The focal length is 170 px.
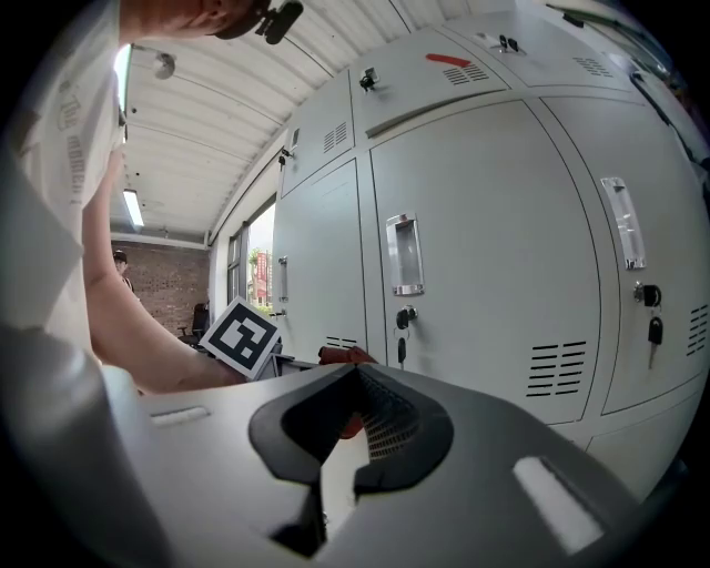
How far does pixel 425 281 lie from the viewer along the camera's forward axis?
196mm

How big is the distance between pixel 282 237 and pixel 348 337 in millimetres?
300

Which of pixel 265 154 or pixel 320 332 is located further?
pixel 265 154

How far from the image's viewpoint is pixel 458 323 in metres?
0.170

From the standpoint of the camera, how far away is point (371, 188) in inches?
9.69

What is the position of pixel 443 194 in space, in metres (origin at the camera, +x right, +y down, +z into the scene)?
(0.109, -0.110, 0.183)

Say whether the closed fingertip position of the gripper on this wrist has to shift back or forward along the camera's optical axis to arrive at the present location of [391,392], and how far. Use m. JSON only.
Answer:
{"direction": "back", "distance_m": 0.033}

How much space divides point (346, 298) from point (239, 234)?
12.476 feet

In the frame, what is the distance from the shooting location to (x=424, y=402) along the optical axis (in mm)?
61

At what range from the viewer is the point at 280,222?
1.348 feet

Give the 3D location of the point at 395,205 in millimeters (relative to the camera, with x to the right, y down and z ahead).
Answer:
(55, -108, 221)

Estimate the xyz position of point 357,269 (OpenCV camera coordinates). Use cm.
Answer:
(0.2, -2.0, 25.6)

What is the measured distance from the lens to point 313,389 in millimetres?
71

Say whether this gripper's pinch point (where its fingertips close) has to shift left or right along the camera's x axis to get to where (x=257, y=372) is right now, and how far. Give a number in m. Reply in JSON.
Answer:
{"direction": "left", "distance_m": 0.087}

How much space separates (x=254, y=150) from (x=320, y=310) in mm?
2338

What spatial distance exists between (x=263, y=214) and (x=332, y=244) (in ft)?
9.123

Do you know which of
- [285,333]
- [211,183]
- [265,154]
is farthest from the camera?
[211,183]

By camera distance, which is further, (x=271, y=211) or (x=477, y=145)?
(x=271, y=211)

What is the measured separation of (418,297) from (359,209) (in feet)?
0.541

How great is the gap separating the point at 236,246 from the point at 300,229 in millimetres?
3627

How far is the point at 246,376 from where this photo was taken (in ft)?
0.427

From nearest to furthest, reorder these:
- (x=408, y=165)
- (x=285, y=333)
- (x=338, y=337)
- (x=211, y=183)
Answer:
(x=408, y=165) < (x=338, y=337) < (x=285, y=333) < (x=211, y=183)

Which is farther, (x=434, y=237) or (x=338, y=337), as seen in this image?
(x=338, y=337)

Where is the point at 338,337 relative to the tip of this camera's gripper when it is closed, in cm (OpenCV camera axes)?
(-2.3, 4.0, 16.6)

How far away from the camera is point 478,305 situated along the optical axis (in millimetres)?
159

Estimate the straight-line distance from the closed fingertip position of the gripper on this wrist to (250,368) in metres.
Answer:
0.102

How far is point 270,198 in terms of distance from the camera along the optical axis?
2147mm
